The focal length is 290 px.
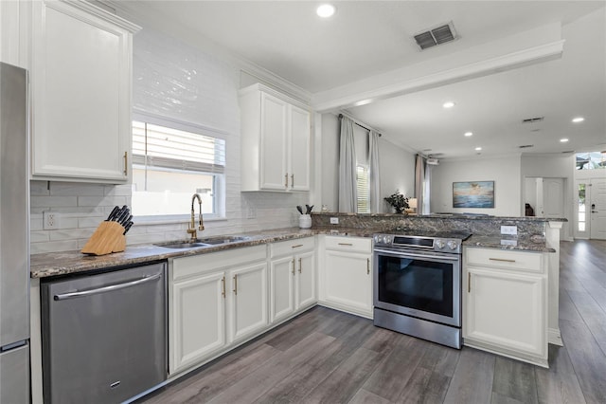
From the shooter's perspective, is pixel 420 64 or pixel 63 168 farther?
pixel 420 64

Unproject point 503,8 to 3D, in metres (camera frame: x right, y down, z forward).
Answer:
(1.59, -1.53, 2.33)

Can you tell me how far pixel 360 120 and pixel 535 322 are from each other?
13.5 ft

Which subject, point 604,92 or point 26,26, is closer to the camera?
point 26,26

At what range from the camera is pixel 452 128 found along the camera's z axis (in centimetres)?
618

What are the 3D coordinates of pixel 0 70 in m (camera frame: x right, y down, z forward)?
(-1.24, -0.54, 1.21)

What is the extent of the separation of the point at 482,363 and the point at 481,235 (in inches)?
45.7

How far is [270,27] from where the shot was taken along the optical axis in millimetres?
2621

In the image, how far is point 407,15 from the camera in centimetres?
245

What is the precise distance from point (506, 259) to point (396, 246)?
849 mm

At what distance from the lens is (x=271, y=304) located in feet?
8.87

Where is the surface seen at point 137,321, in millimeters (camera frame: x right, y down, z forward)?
(-977, 703, 1737)

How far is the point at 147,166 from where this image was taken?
7.95 feet

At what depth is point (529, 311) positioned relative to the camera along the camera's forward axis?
2199mm

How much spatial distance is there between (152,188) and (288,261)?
1.40 m

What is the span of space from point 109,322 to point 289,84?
10.4 ft

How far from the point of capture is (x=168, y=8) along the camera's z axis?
237cm

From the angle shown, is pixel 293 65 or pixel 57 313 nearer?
pixel 57 313

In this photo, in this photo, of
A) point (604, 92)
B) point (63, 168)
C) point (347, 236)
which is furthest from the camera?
point (604, 92)

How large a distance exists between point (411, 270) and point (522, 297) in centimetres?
82

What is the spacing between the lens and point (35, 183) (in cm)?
184

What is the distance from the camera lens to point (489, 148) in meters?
8.37

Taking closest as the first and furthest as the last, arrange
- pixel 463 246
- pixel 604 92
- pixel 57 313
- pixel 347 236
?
pixel 57 313
pixel 463 246
pixel 347 236
pixel 604 92
